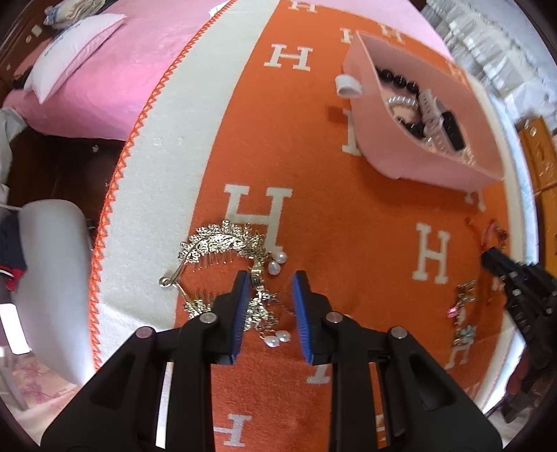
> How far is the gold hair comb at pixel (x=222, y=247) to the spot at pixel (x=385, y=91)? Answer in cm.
Approximately 21.2 cm.
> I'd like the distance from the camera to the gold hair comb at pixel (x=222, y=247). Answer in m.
Somewhere near 0.136 m.
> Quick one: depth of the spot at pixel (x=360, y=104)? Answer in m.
The depth is 0.142 m.
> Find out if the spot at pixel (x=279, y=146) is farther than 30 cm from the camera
no
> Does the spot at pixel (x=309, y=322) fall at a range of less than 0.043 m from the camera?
no
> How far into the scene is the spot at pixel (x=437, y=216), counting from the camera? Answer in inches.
Estimated at 6.1 in.
